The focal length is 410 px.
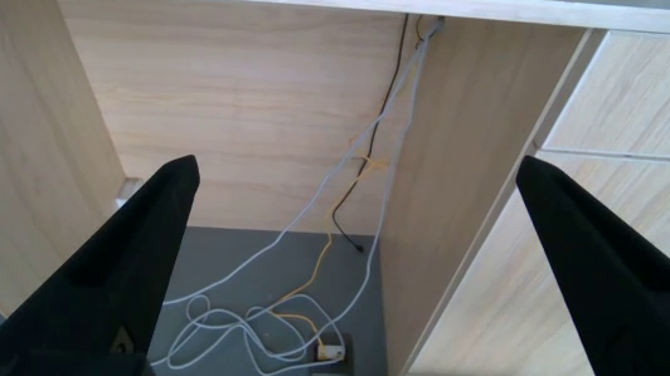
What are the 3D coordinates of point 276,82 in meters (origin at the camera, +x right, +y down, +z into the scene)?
(-0.129, -0.236, 0.963)

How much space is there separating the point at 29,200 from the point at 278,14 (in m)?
0.60

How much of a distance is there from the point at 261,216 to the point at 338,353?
454 mm

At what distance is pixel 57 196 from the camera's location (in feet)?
2.93

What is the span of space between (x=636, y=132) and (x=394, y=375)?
2.584 ft

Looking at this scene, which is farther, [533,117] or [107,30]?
[107,30]

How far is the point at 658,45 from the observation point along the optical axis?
0.35 metres

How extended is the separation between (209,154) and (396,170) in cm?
48.9

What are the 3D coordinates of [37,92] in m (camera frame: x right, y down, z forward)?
(-0.565, -0.182, 0.816)

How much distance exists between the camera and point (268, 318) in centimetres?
116.4

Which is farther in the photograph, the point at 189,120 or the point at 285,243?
the point at 285,243

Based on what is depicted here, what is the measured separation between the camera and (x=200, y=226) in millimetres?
1343

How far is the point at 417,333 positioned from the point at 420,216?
8.90 inches

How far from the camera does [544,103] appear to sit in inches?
16.44

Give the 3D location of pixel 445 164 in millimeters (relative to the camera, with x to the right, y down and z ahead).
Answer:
(187, -39, 724)

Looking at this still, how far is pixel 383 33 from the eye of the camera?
872 mm

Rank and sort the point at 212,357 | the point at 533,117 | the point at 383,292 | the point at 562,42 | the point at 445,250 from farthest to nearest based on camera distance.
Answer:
the point at 383,292, the point at 212,357, the point at 445,250, the point at 533,117, the point at 562,42

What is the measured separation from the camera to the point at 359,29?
2.847 feet

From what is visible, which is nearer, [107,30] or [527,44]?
[527,44]

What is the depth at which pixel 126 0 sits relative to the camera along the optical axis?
846mm

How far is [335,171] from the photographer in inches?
45.16

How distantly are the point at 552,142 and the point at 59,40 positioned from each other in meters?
0.93

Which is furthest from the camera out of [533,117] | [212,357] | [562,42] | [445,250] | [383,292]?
[383,292]
